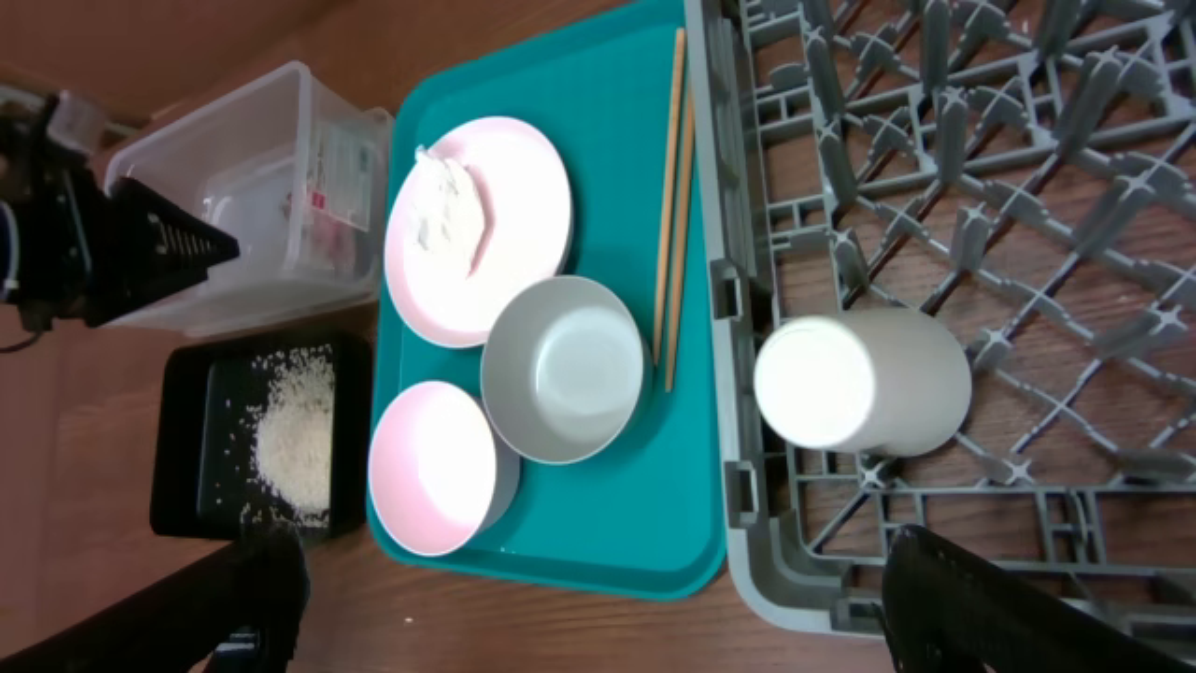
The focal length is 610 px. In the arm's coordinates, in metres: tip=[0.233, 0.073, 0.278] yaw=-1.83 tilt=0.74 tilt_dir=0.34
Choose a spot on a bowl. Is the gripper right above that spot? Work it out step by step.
Bowl: pixel (567, 372)
Spot straight below the gripper: (823, 471)
Gap right in the picture ~ -0.170 m
Gap up in the picture ~ 0.064 m
Picture right, in the arm's axes = (cos(yaw), sin(yaw)) = (cos(-1.83), sin(-1.83)) = (-0.256, -0.967)
Picture up, in the arm's axes = (-sin(yaw), cos(yaw)) = (0.967, -0.256)
Move = gap right * picture right + gap up * picture up = -0.170 * (-0.256, -0.967) + 0.064 * (0.967, -0.256) = (0.105, 0.148) m
Target = tip + move = (0.233, 0.073) + (0.105, 0.148) = (0.338, 0.221) m
Length of the move = sqrt(0.105**2 + 0.148**2) = 0.181 m
Lined up (within 0.02 m)? 0.181 >= 0.02, so no
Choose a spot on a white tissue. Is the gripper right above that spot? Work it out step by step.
White tissue: pixel (451, 215)
Spot straight below the gripper: (823, 471)
Gap right in the picture ~ -0.278 m
Gap up in the picture ~ 0.196 m
Picture right, in the arm's axes = (cos(yaw), sin(yaw)) = (cos(-1.83), sin(-1.83)) = (-0.256, -0.967)
Picture up, in the arm's axes = (-sin(yaw), cos(yaw)) = (0.967, -0.256)
Move = gap right * picture right + gap up * picture up = -0.278 * (-0.256, -0.967) + 0.196 * (0.967, -0.256) = (0.261, 0.219) m
Target = tip + move = (0.233, 0.073) + (0.261, 0.219) = (0.494, 0.292) m
Length of the move = sqrt(0.261**2 + 0.219**2) = 0.341 m
Lined up (within 0.02 m)? 0.341 >= 0.02, so no
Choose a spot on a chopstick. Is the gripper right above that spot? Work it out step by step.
Chopstick: pixel (669, 174)
Spot straight below the gripper: (823, 471)
Gap right in the picture ~ -0.089 m
Gap up in the picture ~ 0.196 m
Picture right, in the arm's axes = (cos(yaw), sin(yaw)) = (cos(-1.83), sin(-1.83)) = (-0.256, -0.967)
Picture up, in the arm's axes = (-sin(yaw), cos(yaw)) = (0.967, -0.256)
Move = gap right * picture right + gap up * picture up = -0.089 * (-0.256, -0.967) + 0.196 * (0.967, -0.256) = (0.212, 0.036) m
Target = tip + move = (0.233, 0.073) + (0.212, 0.036) = (0.445, 0.109) m
Length of the move = sqrt(0.212**2 + 0.036**2) = 0.215 m
Lined up (within 0.02 m)? 0.215 >= 0.02, so no
